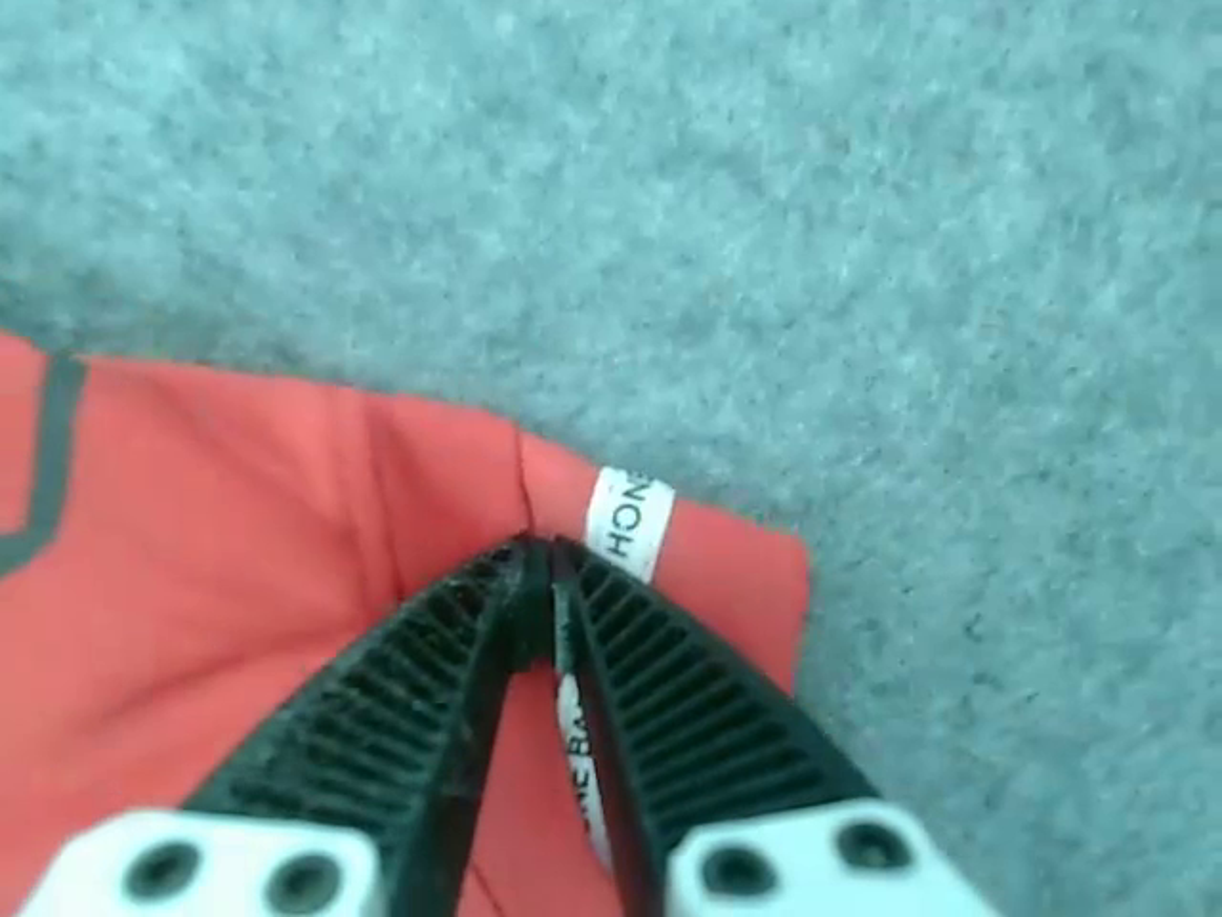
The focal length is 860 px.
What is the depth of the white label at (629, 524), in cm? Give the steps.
Real size: about 1.1 cm
Edges: (586, 512), (663, 534)
Size in the image = sqrt((663 - 586)^2 + (534 - 512)^2) = 80 px
Depth = focal length * real size / size in the image = 860 * 1.1 / 80 = 11.8 cm
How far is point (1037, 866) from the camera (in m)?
0.137
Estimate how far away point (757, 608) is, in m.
0.124
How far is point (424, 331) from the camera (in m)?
0.113
